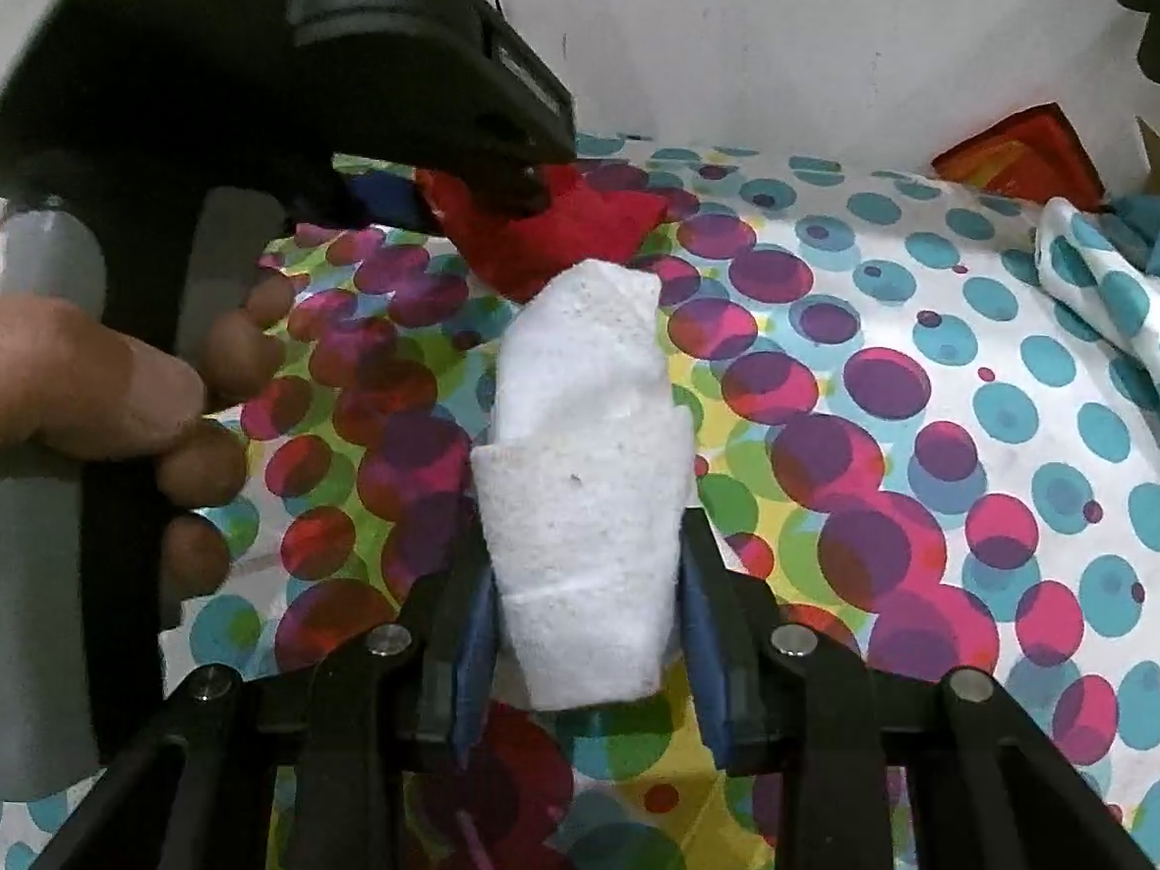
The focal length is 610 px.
The white sock at 583,493 less wide than 9 cm?
Yes.
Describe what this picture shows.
A gripper with black jaws and blue pads holds a folded piece of white cloth above a sheet covered in colourful dots, while a hand grips a grey and black handle at the left.
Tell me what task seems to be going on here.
Someone seems to be using a hand-held gripper to pick up or move a folded white cloth item over a dotted sheet.
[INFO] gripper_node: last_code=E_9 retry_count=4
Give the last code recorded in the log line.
The last code recorded is E_9.
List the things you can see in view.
There is a folded white cloth item, a black gripper with blue pads, a hand on a grey and black handle, a dotted sheet, a red cloth-like item, a red and orange item and a pale wall.
